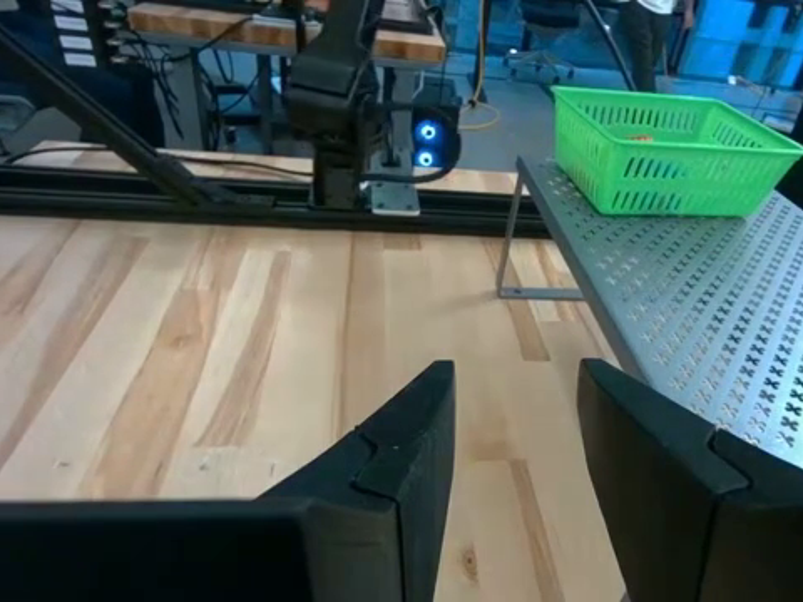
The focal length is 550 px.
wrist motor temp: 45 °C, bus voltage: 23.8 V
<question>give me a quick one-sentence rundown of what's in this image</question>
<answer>A dark two-fingered gripper is over a wooden tabletop, with a green plastic basket on a perforated metal stand to the right and a robot arm with blue lights at the back.</answer>
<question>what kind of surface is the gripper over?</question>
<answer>a light wood tabletop</answer>
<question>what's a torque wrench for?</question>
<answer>It tightens a bolt or nut to a set torque.</answer>
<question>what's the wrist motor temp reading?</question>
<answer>The wrist motor is at 45 °C.</answer>
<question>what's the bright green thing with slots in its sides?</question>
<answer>It's a plastic basket.</answer>
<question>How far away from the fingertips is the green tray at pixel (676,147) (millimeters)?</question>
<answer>That's about 284 millimetres.</answer>
